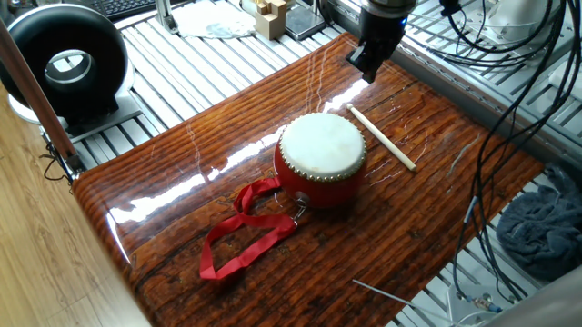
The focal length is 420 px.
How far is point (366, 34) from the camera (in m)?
0.67
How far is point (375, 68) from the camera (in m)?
0.74
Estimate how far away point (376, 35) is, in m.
0.66
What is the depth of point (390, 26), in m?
0.64
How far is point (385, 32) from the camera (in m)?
0.65
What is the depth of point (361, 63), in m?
0.69
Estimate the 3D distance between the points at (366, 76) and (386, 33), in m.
0.12
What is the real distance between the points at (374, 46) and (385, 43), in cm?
3.0
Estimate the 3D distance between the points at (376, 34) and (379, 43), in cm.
3.5
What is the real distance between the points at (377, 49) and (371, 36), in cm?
3.6
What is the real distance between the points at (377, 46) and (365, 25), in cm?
4.7
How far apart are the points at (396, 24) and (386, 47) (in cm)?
7.4
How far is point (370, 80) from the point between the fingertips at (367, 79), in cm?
1.6
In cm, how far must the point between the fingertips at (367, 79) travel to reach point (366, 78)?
2.0
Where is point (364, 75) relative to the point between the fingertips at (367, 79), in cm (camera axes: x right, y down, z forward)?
-1.0, -0.3, -1.9
